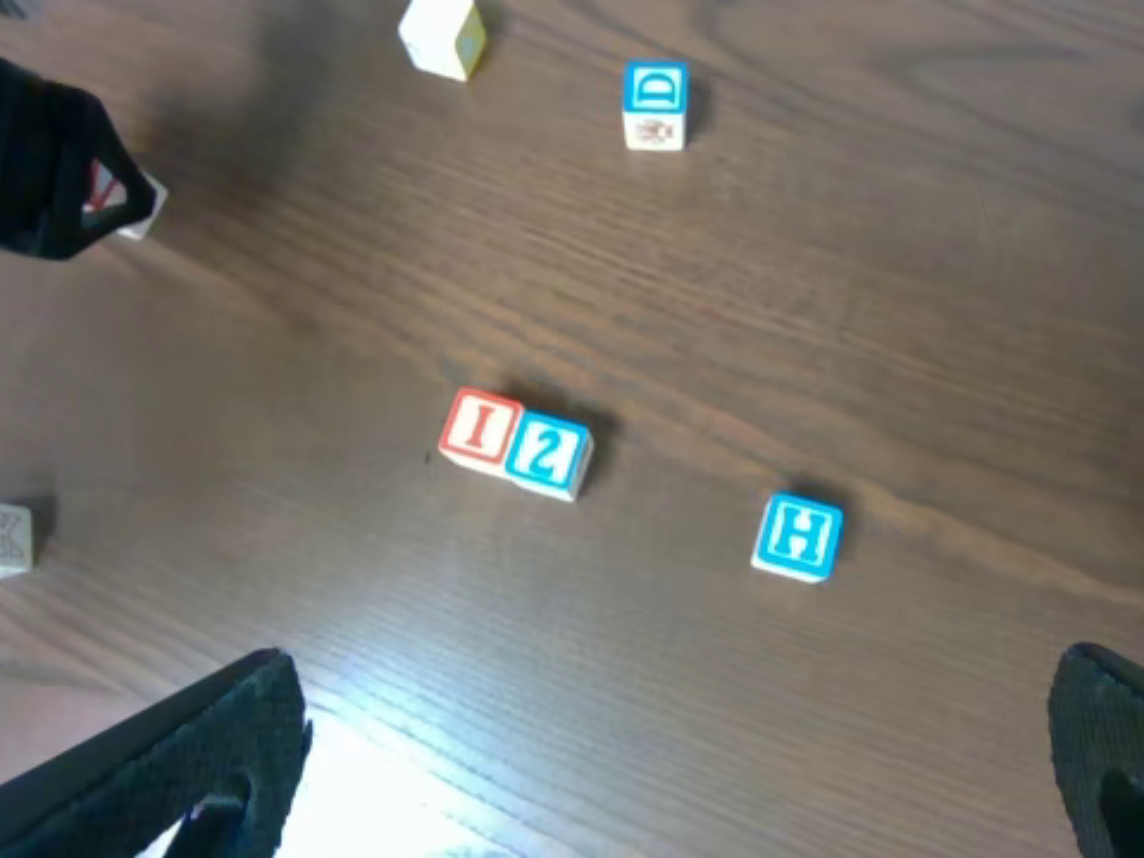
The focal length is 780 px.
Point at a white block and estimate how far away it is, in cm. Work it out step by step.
Location: (458, 44)
Opposite edges: (401, 40), (485, 40)
Apparent size = 485 − 401 = 84 px
True size ≈ 4.3 cm
Depth = focal length × true size / apparent size = 780 × 4.3 / 84 = 39.9 cm
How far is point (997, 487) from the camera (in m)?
0.355
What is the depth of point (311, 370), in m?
0.377
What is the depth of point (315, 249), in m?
0.393
